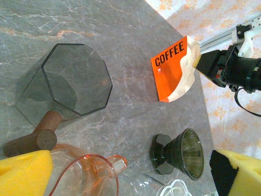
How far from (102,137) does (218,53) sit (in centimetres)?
28.9

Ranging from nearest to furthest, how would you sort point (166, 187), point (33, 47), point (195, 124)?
1. point (166, 187)
2. point (33, 47)
3. point (195, 124)

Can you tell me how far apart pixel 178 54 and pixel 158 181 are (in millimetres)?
298

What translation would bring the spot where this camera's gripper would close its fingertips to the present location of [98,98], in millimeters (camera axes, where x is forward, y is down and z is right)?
(89, -35, -35)

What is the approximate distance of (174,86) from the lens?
0.405 m

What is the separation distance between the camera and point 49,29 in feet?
0.869

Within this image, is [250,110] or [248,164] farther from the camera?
[250,110]

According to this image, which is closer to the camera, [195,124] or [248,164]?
[248,164]

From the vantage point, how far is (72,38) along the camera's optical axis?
0.292 metres

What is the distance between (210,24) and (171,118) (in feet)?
1.610

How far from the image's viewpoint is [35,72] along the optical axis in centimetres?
15.6

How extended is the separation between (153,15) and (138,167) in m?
0.497

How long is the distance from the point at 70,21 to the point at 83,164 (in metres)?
0.254

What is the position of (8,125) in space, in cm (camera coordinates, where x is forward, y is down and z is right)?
(19.4, 3.4, -14.7)

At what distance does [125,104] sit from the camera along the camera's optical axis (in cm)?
34.9

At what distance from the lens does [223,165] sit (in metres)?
0.081

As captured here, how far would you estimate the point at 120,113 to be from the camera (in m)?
0.333

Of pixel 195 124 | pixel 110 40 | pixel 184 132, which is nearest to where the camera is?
pixel 184 132

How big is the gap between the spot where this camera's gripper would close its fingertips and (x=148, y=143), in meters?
0.291

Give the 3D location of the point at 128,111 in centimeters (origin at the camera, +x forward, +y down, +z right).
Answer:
(35.0, 3.0, -0.1)

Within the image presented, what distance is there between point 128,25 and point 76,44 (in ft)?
0.975

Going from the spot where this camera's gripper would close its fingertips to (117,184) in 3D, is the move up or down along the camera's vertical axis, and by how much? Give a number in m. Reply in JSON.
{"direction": "down", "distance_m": 0.063}

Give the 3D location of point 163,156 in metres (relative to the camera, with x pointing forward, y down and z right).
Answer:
(0.366, 0.133, 0.080)

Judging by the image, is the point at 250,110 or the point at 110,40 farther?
the point at 250,110

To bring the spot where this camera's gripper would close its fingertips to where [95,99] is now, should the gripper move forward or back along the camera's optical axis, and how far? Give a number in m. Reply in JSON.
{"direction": "forward", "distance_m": 0.085}

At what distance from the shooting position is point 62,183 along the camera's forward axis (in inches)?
8.67

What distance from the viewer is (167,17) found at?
2.066 ft
